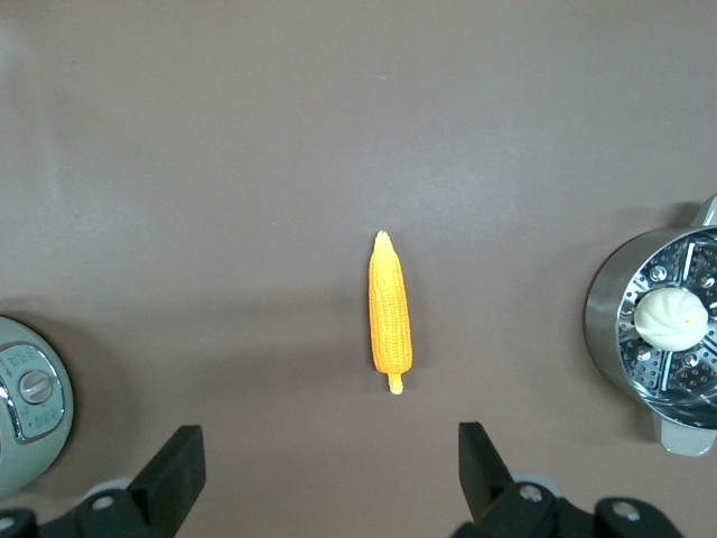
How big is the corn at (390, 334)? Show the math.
True size ≈ 21.1 cm
Opposite edges: (381, 231), (396, 394)
Apparent size = √((396 - 381)² + (394 - 231)²) = 164 px
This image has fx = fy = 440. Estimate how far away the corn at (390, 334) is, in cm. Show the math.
Depth = focal length × true size / apparent size = 440 × 21.1 / 164 = 56.6 cm
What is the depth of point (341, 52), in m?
0.547
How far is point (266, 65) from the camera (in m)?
0.552
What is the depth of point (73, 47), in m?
0.560
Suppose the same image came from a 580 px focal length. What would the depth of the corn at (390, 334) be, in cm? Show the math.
Depth = focal length × true size / apparent size = 580 × 21.1 / 164 = 74.6 cm
